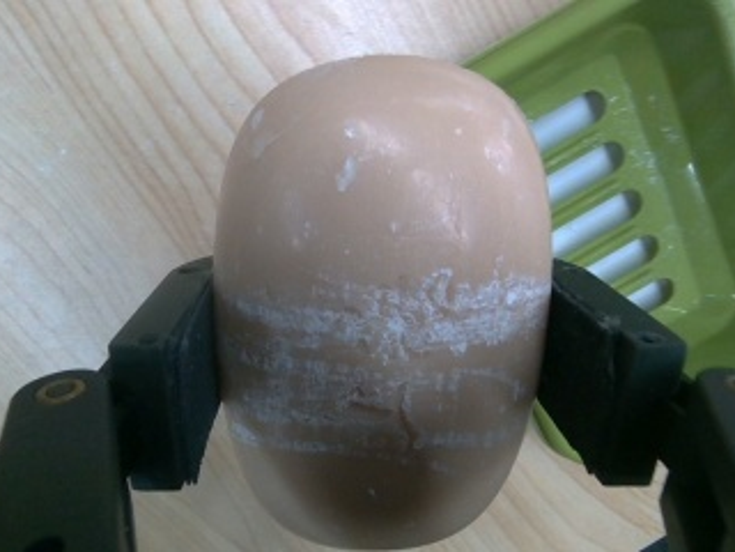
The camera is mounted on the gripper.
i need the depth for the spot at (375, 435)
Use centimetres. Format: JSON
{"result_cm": 8.0}
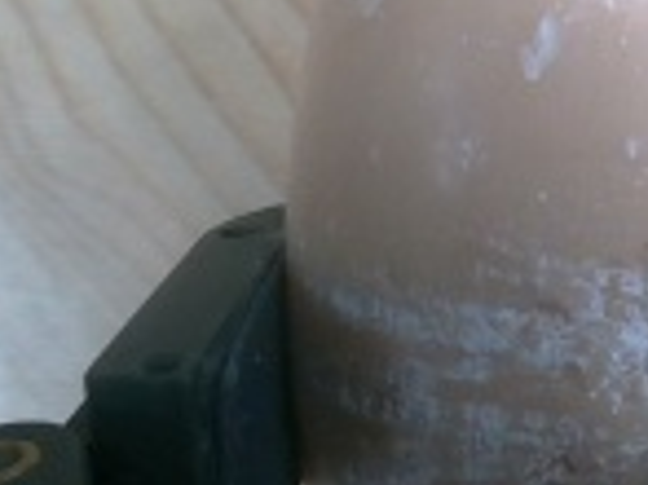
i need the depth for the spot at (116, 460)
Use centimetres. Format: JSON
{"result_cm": 7.5}
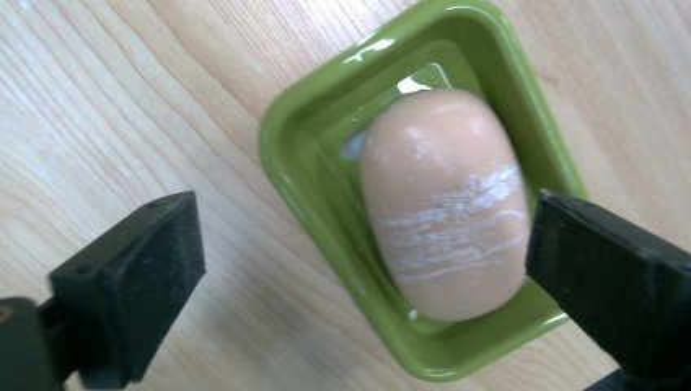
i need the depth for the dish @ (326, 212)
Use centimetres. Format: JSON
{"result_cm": 12.7}
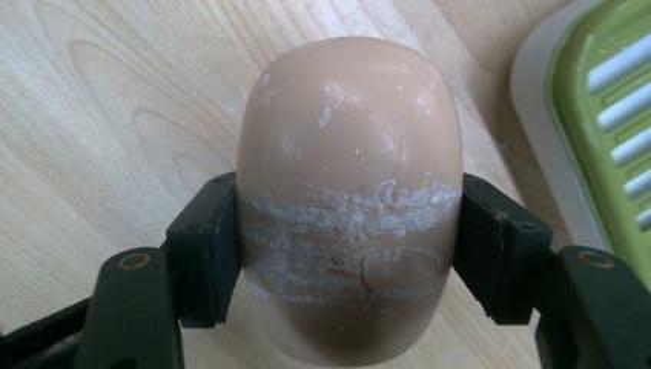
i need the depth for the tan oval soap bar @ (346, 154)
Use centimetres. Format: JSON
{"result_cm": 7.1}
